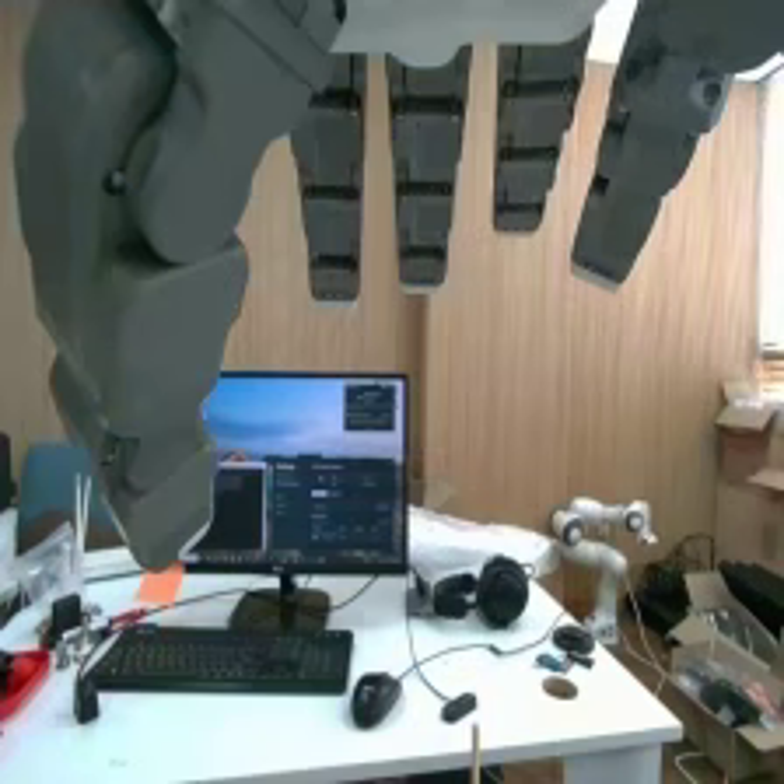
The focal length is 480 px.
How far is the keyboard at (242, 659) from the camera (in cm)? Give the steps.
Actual size ≈ 43.0 cm
Opposite edges: (107, 657), (348, 662)
Apparent size = √((348 - 107)² + (662 - 657)²) = 241 px
Depth = focal length × actual size / apparent size = 480 × 43.0 / 241 = 85.6 cm
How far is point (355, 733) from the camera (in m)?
0.712
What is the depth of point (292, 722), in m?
0.732
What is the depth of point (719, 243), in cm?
301.3
